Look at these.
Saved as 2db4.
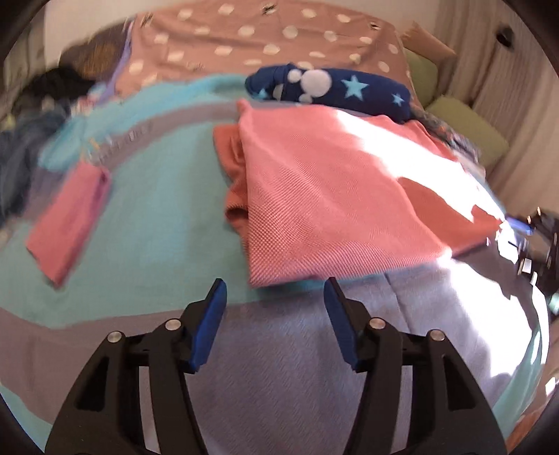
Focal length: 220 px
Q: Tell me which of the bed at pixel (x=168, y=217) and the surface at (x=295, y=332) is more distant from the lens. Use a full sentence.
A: Between the bed at pixel (x=168, y=217) and the surface at (x=295, y=332), the one lying at greater depth is the bed at pixel (x=168, y=217).
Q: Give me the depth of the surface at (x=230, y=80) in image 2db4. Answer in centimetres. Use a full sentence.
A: The estimated depth of the surface at (x=230, y=80) in image 2db4 from the camera is 48.5 cm.
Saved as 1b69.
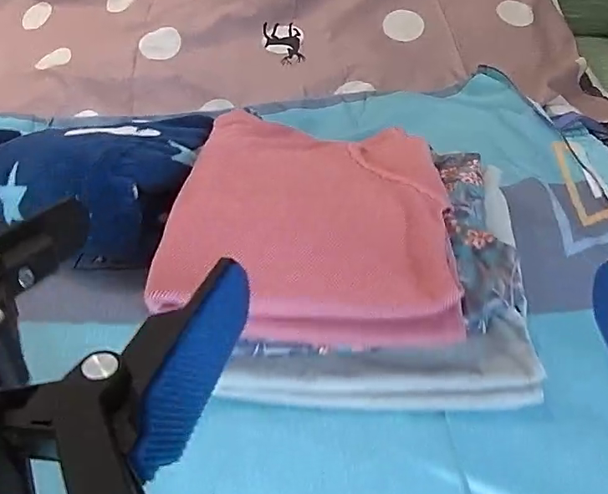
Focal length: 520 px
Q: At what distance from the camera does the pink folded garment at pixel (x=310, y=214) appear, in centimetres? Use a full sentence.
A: From where the picture was taken, the pink folded garment at pixel (x=310, y=214) is about 34.2 cm away.
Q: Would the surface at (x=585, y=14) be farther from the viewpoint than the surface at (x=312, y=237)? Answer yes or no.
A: yes
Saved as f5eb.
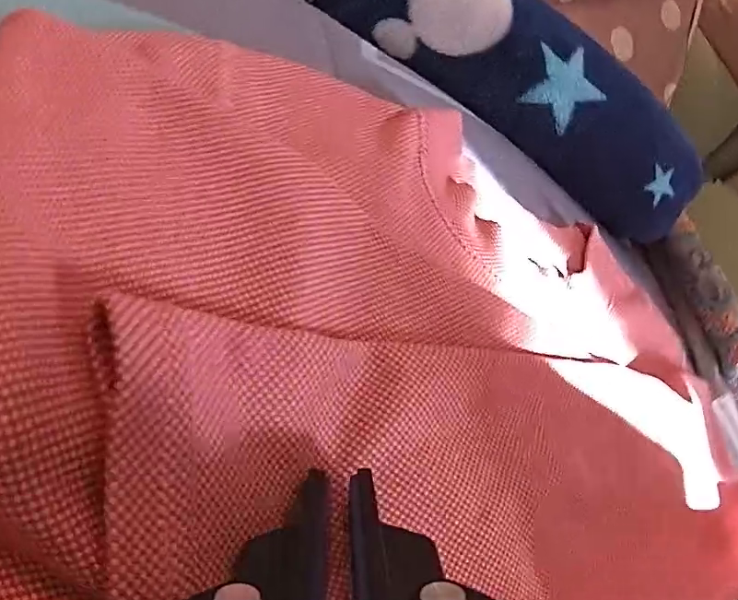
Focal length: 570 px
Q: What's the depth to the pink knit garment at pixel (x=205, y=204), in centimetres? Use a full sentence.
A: Seen from the camera, the pink knit garment at pixel (x=205, y=204) lies at a depth of 12.4 cm.
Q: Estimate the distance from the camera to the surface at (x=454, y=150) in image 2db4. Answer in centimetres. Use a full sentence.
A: By my estimate, the surface at (x=454, y=150) in image 2db4 is 32.3 cm from the camera.
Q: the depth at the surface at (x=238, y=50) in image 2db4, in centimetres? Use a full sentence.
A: Seen from the camera, the surface at (x=238, y=50) in image 2db4 lies at a depth of 63.8 cm.
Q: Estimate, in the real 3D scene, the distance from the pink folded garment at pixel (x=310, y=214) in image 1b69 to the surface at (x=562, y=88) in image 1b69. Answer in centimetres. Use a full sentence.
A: In the real scene, the pink folded garment at pixel (x=310, y=214) in image 1b69 and the surface at (x=562, y=88) in image 1b69 are separated by 52.6 cm, point to point.
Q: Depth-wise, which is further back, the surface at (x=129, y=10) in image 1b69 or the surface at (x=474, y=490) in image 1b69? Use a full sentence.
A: Measured from the camera, the farther of the surface at (x=129, y=10) in image 1b69 and the surface at (x=474, y=490) in image 1b69 is the surface at (x=129, y=10) in image 1b69.
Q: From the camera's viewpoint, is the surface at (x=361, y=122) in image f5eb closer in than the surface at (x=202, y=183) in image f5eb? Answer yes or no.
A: no
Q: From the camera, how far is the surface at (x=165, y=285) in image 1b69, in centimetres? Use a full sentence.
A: The z-distance from the camera to the surface at (x=165, y=285) in image 1b69 is 29.6 cm.
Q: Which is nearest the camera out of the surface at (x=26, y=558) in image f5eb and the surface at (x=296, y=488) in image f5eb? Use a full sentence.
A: Measured from the camera, the closer of the surface at (x=26, y=558) in image f5eb and the surface at (x=296, y=488) in image f5eb is the surface at (x=26, y=558) in image f5eb.
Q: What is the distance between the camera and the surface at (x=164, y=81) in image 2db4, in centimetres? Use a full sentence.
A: The surface at (x=164, y=81) in image 2db4 sits 53.6 cm from the camera.
